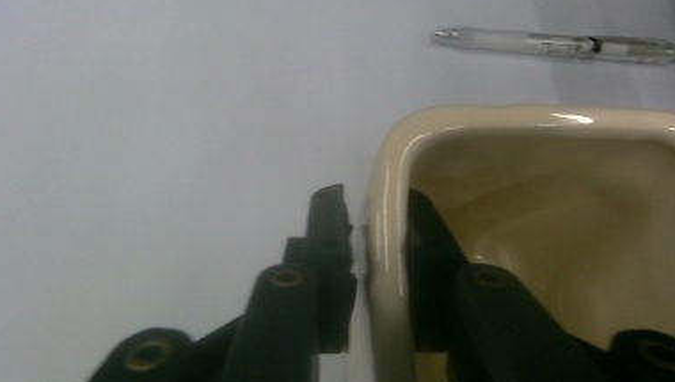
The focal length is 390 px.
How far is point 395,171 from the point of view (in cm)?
6.9

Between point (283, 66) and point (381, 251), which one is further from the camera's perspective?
point (283, 66)

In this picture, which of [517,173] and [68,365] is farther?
[68,365]

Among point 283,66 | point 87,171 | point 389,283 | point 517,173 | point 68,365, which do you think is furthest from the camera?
point 283,66

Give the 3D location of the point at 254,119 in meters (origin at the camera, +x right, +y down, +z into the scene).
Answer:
(-0.044, -0.038, 0.205)

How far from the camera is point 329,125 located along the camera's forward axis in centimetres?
20.6

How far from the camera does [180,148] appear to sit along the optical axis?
0.197 metres

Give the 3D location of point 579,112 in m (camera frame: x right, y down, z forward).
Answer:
(0.045, -0.015, 0.073)

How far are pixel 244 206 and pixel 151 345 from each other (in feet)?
0.427

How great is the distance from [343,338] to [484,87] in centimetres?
19.0

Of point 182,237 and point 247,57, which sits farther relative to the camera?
point 247,57

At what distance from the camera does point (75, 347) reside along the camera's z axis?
0.525ft

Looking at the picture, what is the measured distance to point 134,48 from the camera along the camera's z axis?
0.219m

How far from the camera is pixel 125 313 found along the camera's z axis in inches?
6.54

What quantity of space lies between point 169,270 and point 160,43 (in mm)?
134

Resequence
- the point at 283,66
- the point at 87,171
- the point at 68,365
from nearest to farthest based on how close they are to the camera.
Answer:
the point at 68,365 < the point at 87,171 < the point at 283,66

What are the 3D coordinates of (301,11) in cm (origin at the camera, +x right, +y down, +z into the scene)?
(-2.2, -10.9, 23.5)

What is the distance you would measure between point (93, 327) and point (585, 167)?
0.191 m

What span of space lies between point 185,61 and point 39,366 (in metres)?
0.164

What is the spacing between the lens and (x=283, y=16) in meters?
0.233

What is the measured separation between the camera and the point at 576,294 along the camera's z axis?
12.3 cm

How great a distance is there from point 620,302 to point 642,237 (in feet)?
0.063

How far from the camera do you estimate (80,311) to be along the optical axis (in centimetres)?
16.6
